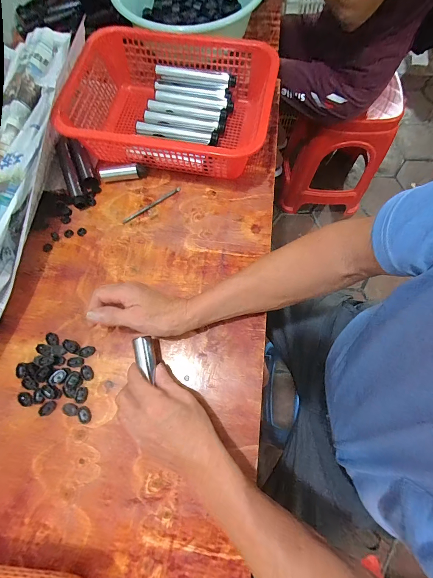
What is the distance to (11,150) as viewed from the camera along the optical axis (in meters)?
0.447

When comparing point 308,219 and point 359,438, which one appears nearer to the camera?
point 359,438

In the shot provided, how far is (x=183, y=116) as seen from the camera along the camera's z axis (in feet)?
1.670

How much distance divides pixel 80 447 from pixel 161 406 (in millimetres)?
154

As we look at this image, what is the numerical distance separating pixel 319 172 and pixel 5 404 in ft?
5.053

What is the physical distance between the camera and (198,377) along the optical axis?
0.391 meters

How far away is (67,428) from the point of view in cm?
37.3

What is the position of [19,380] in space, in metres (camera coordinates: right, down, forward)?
(-0.278, 0.130, 0.390)

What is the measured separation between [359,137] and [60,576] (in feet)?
3.748

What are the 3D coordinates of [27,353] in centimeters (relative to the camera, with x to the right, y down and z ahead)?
(-27.6, 9.4, 40.2)

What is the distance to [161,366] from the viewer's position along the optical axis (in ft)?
1.211

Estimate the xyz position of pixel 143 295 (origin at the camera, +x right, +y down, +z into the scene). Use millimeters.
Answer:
(-93, 8, 351)

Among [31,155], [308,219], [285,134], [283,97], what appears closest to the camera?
[31,155]

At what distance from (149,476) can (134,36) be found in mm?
701

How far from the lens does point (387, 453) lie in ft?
0.887

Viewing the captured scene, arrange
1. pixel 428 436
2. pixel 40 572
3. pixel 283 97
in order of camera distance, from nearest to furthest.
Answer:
pixel 428 436 < pixel 40 572 < pixel 283 97

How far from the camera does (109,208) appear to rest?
0.481 m

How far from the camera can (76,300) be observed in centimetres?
42.8

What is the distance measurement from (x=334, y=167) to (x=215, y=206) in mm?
1178

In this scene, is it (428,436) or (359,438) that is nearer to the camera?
(428,436)

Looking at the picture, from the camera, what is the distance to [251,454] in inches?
14.20

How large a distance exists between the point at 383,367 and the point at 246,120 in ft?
1.633
